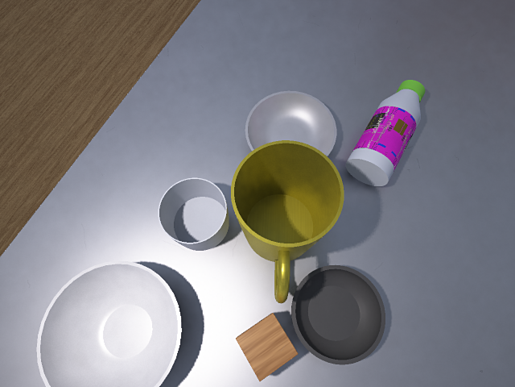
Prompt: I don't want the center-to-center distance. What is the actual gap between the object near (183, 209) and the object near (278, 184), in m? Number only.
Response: 0.013

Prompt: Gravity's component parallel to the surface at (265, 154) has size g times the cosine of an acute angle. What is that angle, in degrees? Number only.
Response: 2

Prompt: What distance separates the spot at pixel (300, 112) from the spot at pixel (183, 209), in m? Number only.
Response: 0.186

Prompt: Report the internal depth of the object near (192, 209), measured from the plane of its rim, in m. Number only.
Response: 0.050

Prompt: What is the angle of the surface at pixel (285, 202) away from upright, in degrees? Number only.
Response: 90

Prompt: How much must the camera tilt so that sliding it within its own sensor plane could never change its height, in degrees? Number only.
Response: 20

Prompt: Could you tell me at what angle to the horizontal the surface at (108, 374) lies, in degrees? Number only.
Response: 38

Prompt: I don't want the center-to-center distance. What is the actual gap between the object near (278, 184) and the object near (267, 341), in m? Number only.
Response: 0.013

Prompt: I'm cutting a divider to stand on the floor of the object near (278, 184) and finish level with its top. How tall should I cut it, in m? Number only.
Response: 0.113

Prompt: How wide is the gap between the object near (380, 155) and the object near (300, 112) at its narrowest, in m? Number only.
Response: 0.021

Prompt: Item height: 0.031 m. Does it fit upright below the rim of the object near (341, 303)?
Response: no

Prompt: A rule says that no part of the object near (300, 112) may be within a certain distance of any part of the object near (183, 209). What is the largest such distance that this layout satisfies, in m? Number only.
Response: 0.061

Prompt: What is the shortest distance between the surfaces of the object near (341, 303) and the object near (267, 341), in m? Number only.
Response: 0.008

